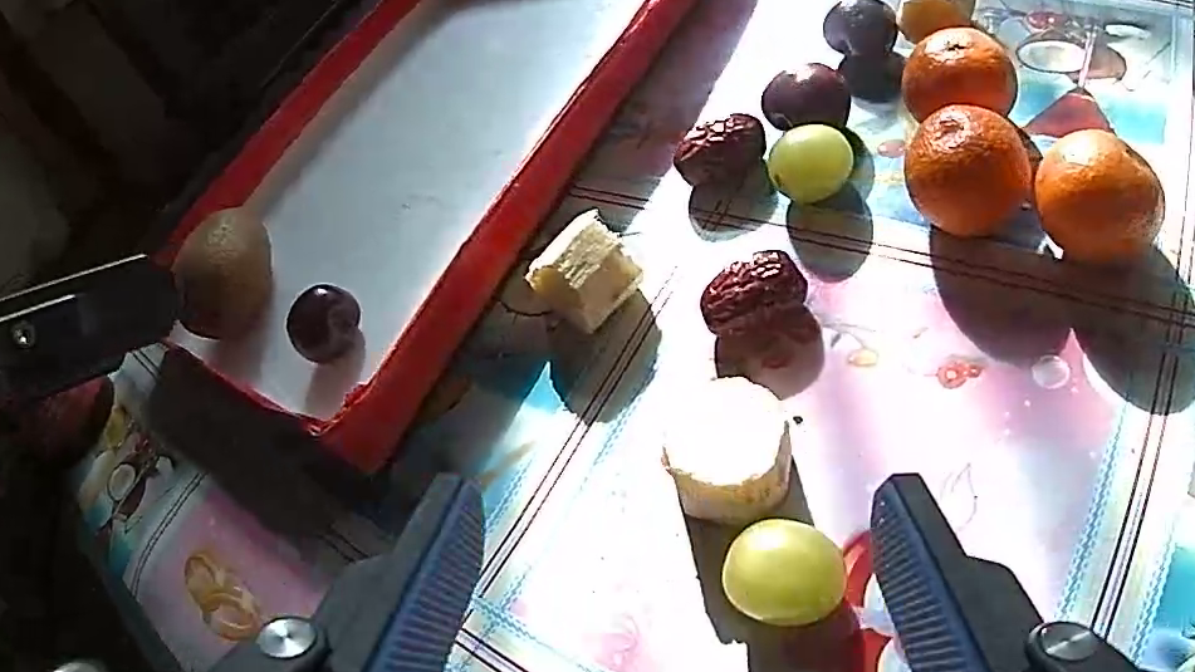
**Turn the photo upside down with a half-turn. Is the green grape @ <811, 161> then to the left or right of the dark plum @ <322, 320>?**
left

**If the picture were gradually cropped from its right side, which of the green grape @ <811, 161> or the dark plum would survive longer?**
the dark plum

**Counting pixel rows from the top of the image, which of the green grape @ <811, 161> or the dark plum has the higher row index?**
the dark plum

